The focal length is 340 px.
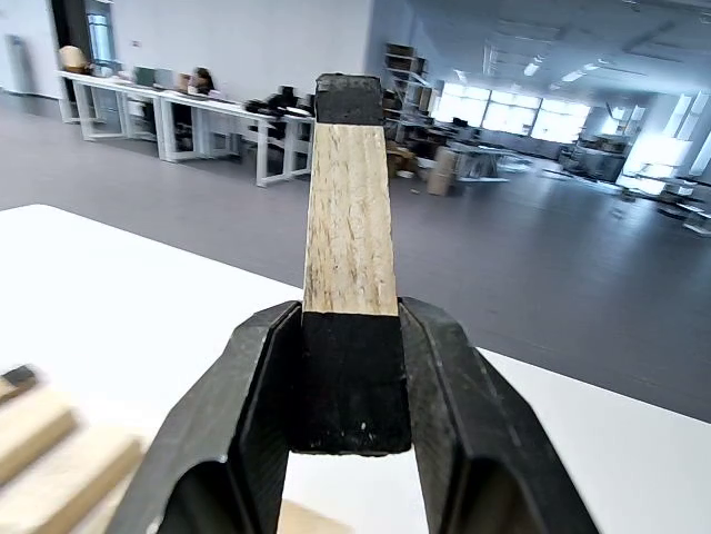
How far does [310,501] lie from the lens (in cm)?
24.0

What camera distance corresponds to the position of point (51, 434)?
241 mm

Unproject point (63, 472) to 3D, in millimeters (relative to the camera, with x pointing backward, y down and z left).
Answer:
(-212, 117, 184)

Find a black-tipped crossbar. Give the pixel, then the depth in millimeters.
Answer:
(350, 223), 108 millimeters

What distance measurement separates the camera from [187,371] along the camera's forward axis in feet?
1.067

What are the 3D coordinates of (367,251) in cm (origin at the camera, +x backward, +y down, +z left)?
(-10.3, -1.1, -0.4)

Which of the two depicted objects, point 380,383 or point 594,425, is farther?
point 594,425

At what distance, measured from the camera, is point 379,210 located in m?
0.112

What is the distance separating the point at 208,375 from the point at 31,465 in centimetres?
25.8

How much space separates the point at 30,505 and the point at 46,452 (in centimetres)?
4.9

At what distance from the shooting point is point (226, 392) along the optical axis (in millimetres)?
61

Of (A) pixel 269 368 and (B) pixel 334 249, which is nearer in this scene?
(A) pixel 269 368

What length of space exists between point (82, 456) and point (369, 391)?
24.4 centimetres

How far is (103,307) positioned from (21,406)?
161 mm

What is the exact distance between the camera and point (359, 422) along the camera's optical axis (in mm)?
83

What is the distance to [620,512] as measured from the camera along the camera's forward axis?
26.8 cm

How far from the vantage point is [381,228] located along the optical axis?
0.108 m

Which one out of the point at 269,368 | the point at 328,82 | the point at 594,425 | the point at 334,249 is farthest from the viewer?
the point at 594,425
